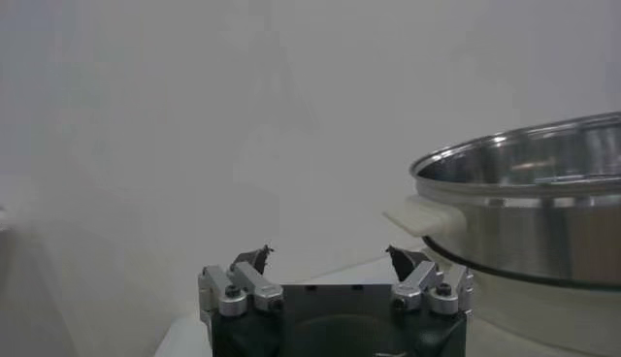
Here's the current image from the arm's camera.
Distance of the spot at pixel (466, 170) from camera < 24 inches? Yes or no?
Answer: Yes.
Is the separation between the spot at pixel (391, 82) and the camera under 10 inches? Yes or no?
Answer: No.
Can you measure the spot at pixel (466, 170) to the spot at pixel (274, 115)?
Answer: 13.2 inches.
